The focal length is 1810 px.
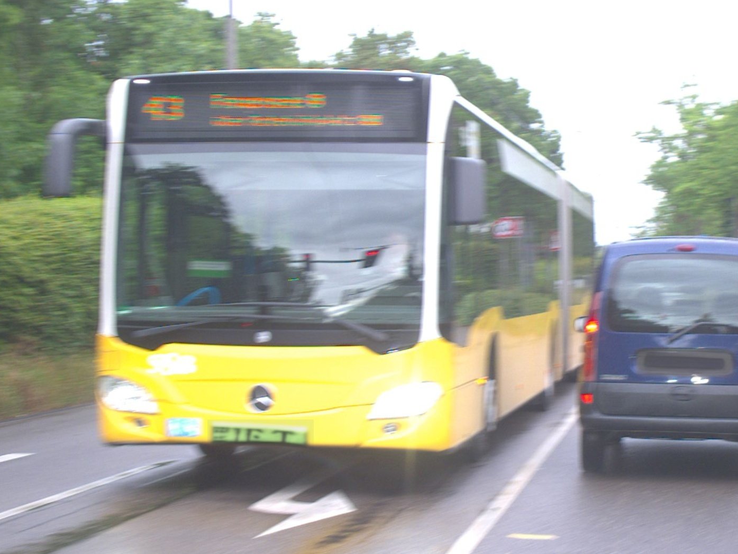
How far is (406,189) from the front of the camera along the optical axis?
46.7 feet

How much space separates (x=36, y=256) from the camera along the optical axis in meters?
21.3

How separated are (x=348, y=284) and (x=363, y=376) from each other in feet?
2.22

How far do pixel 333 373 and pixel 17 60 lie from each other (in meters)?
31.0

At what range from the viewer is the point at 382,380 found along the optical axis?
40.4 ft

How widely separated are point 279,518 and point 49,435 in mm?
6840

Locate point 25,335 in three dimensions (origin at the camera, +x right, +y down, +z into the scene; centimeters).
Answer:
(-411, 70, 2176)

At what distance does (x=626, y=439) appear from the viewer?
44.1ft

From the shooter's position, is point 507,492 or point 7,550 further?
point 507,492

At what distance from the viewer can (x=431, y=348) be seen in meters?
12.3

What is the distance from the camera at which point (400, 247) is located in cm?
1335

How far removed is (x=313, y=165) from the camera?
12846mm

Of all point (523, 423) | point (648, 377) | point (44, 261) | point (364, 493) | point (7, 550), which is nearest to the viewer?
point (7, 550)

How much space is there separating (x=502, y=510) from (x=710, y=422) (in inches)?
83.9

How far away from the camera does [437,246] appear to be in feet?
40.0

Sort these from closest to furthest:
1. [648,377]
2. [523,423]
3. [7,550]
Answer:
1. [7,550]
2. [648,377]
3. [523,423]

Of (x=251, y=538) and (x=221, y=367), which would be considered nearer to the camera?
(x=251, y=538)

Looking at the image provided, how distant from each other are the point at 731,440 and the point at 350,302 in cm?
308

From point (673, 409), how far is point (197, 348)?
341 centimetres

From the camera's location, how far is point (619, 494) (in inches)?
483

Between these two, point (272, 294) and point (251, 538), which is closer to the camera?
point (251, 538)

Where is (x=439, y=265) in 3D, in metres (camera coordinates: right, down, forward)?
(0.52, -0.08, 13.33)

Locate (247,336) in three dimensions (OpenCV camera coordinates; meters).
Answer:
(-0.83, 0.41, 12.42)
